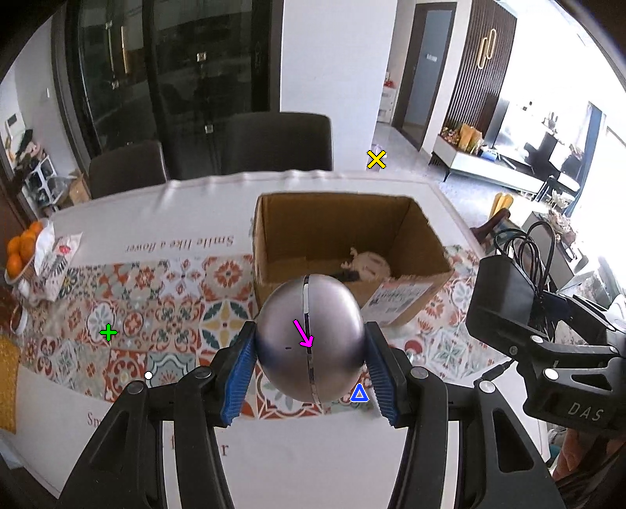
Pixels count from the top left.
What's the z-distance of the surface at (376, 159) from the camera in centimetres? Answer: 178.2 cm
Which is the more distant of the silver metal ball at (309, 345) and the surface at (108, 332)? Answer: The surface at (108, 332)
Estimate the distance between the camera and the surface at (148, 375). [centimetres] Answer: 28.4 cm
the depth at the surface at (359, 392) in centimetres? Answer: 30.4 cm
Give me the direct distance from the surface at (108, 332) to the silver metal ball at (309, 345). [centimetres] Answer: 43.7 cm
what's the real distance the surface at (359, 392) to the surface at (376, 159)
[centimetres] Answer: 187.1 cm
